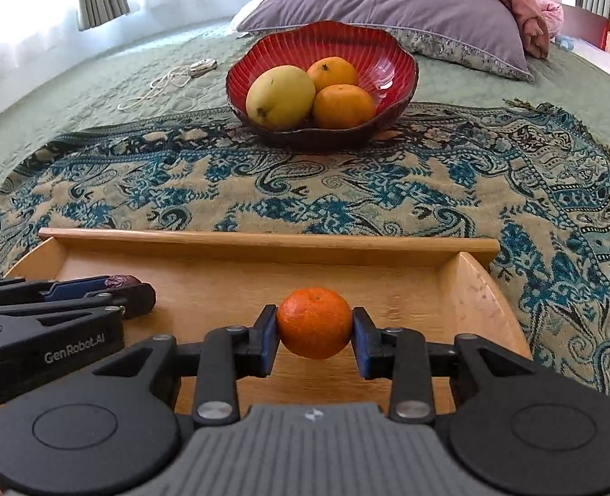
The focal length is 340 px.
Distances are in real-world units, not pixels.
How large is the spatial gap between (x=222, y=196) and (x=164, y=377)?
0.224 m

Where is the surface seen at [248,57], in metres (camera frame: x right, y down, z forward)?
(-0.073, -0.238, 0.375)

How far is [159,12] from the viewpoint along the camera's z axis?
1.177 meters

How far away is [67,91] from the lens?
2.499 ft

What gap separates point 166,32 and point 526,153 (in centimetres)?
147.3

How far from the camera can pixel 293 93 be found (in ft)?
1.019

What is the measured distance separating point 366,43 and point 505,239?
29.1cm

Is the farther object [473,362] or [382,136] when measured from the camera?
[382,136]

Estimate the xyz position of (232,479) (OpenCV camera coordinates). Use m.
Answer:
(-0.011, 0.035, 0.042)

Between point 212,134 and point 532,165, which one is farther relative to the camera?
point 212,134

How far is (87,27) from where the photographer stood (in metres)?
1.013

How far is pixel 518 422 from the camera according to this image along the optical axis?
47mm

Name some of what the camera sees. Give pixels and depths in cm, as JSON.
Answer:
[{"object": "red ribbed bowl", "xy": [379, 46], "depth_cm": 35.2}, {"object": "small orange tangerine", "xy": [315, 322], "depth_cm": 12.1}, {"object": "yellow mango", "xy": [280, 97], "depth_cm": 30.7}]

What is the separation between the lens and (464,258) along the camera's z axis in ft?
0.622

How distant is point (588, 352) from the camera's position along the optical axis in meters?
0.145

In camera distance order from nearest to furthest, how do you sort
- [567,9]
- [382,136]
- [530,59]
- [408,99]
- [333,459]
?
[333,459] < [408,99] < [382,136] < [530,59] < [567,9]

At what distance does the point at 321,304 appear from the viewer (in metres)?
0.125

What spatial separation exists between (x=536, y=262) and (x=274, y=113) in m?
0.264
